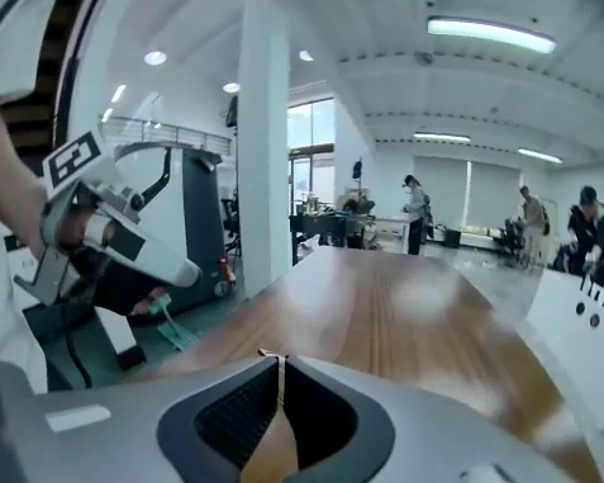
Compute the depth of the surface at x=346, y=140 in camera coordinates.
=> 5514 mm
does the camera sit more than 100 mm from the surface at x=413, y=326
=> yes
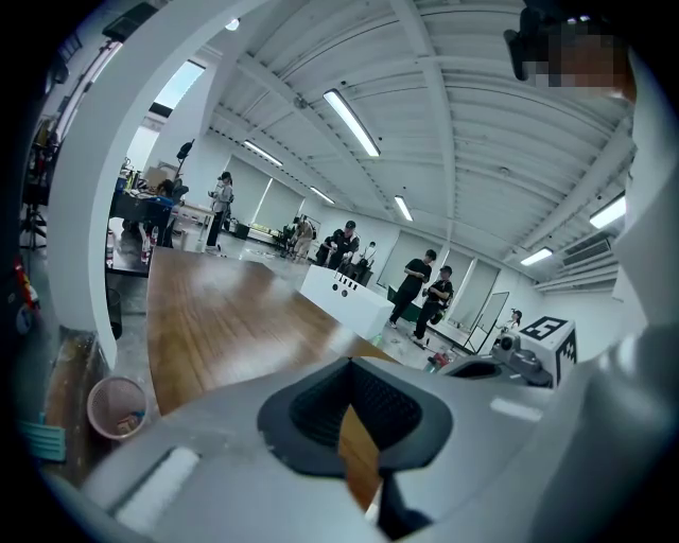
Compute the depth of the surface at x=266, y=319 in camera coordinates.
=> 444 mm
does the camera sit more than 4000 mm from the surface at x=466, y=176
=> no
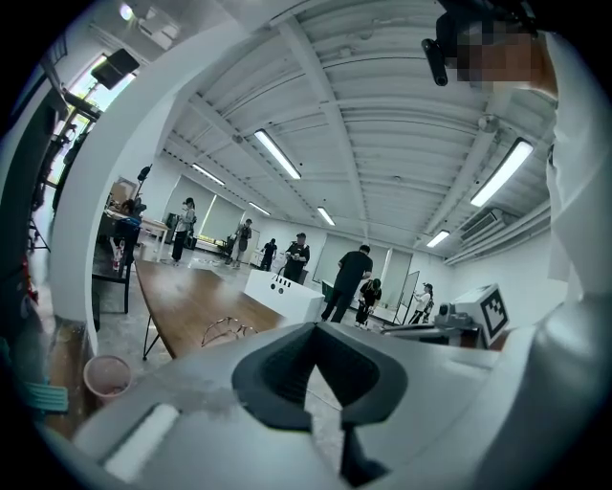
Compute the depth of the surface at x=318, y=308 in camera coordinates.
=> 2620 mm
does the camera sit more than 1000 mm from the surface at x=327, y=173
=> yes
